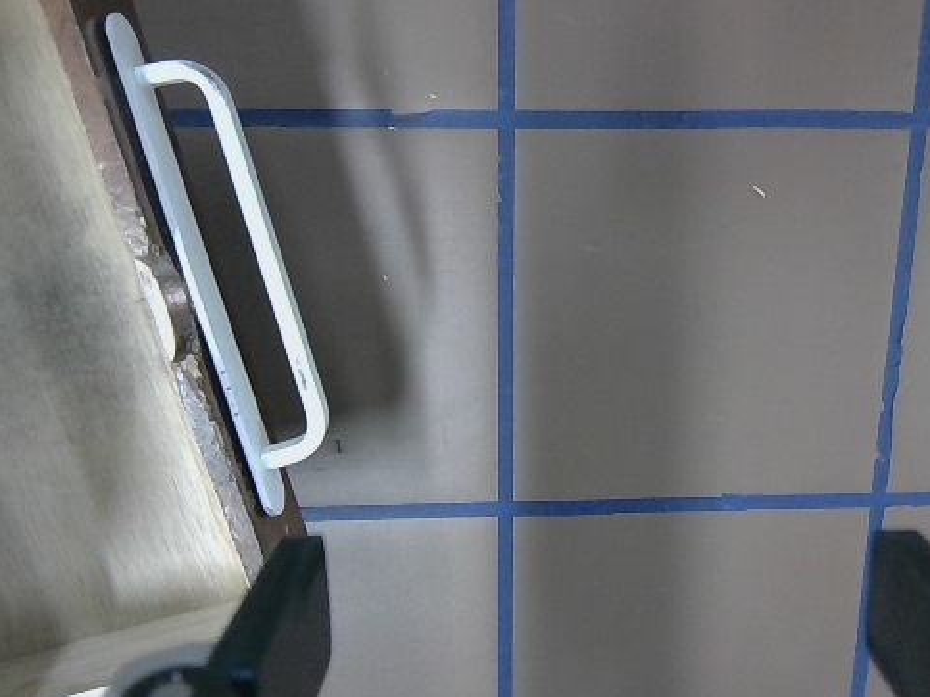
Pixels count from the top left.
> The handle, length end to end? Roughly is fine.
163 mm
